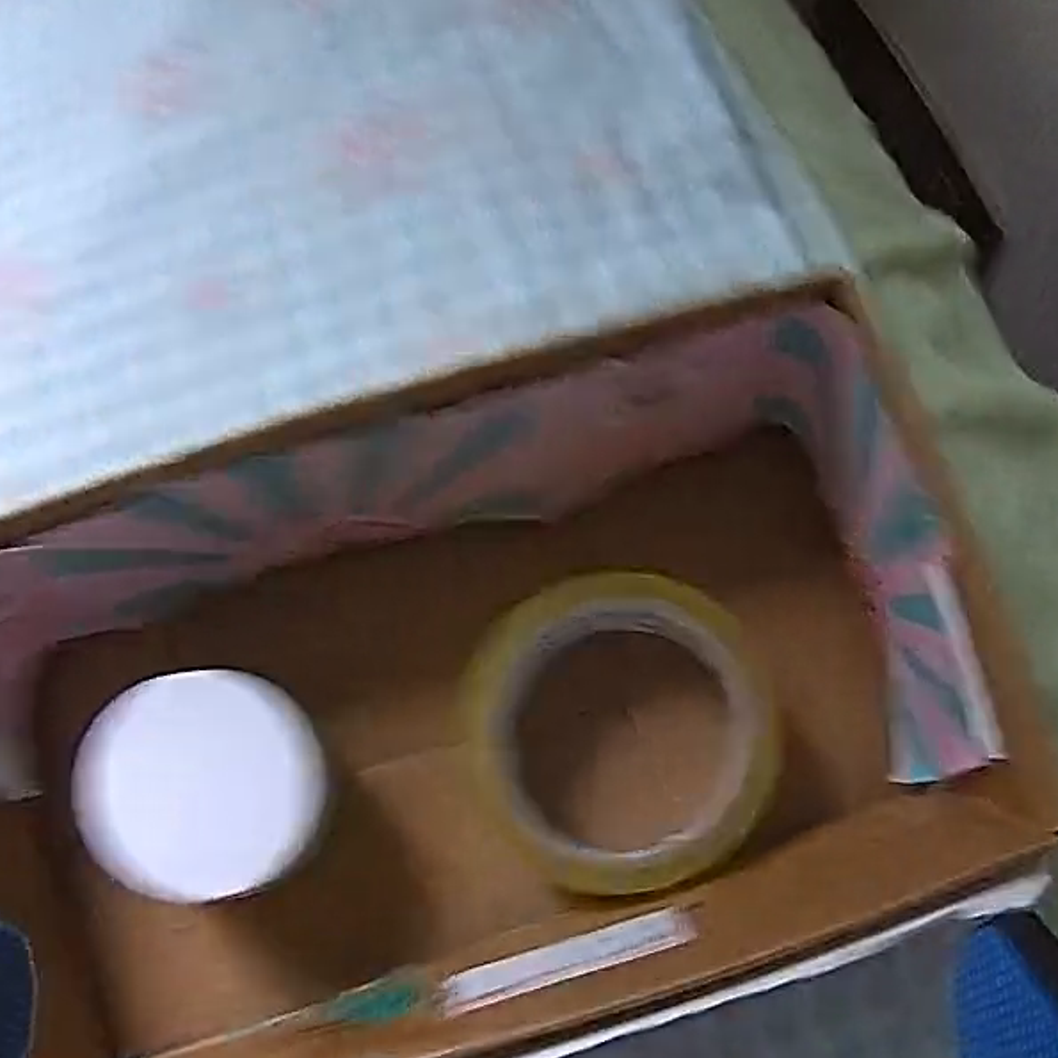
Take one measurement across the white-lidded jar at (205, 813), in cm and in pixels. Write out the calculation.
Actual span ≈ 6.9 cm
Opposite edges: (171, 675), (227, 899)
Span in pixels = sqrt((227 - 171)^2 + (899 - 675)^2) = 231 px
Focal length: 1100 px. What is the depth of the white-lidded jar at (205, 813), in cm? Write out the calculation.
Depth = focal length * actual span / span in pixels = 1100 * 6.9 / 231 = 32.9 cm
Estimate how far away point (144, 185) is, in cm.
42.3
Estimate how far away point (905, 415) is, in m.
0.273
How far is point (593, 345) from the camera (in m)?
0.288
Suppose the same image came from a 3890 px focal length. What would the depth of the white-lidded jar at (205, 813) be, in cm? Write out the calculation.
Depth = focal length * actual span / span in pixels = 3890 * 6.9 / 231 = 116.2 cm
